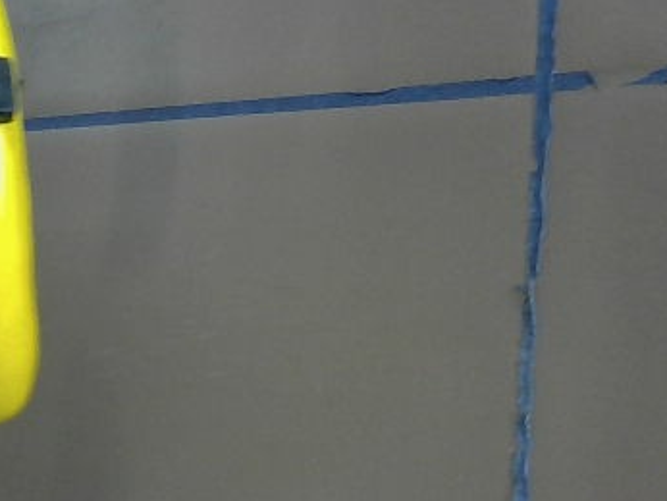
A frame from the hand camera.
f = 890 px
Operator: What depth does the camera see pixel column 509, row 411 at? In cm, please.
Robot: Approximately 46.2 centimetres.
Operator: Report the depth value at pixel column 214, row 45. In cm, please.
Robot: Approximately 58.5 centimetres.
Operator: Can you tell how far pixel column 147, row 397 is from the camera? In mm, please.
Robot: Approximately 560 millimetres.
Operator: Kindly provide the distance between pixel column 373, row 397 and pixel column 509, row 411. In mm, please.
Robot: Approximately 74 millimetres.
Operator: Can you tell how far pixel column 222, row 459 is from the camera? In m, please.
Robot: Approximately 0.529 metres.
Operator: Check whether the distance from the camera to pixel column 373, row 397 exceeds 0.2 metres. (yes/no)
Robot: Yes.
